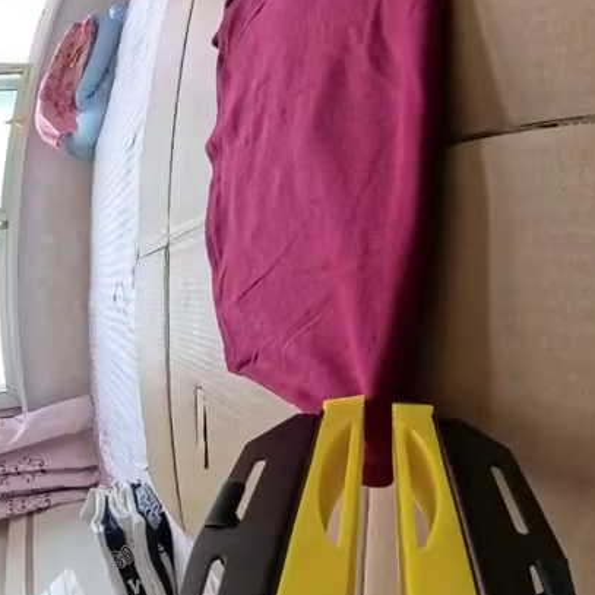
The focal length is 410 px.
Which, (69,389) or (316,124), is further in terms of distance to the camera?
(69,389)

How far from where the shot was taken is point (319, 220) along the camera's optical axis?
407 millimetres

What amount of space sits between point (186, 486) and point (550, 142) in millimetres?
1102

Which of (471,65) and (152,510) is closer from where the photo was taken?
(471,65)

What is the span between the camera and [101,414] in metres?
3.047

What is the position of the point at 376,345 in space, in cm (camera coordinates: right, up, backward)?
(6.3, -3.7, -32.4)

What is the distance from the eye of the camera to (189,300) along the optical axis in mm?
898

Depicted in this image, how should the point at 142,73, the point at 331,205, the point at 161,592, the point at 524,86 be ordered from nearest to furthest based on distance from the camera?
1. the point at 524,86
2. the point at 331,205
3. the point at 161,592
4. the point at 142,73

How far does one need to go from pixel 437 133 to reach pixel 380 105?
0.059 m

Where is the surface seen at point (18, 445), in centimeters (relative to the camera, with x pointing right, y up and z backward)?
(-263.7, -116.1, -321.6)

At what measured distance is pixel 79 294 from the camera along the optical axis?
377.5 cm

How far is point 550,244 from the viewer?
25.7cm

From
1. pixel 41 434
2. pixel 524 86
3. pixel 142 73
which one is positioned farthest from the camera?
pixel 41 434

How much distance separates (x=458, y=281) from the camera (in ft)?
1.044

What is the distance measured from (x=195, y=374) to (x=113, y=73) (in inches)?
126.36

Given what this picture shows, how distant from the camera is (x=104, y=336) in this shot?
2687 mm

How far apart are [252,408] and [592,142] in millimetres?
559

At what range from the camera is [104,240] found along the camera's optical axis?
8.888 feet

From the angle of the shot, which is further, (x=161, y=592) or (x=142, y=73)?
(x=142, y=73)

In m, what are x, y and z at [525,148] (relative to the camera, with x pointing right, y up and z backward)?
(0.161, 0.120, -0.273)

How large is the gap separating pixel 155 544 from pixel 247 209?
143.4 centimetres

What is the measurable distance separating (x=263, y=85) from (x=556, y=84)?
37.8 centimetres

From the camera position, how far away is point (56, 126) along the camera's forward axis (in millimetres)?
3081
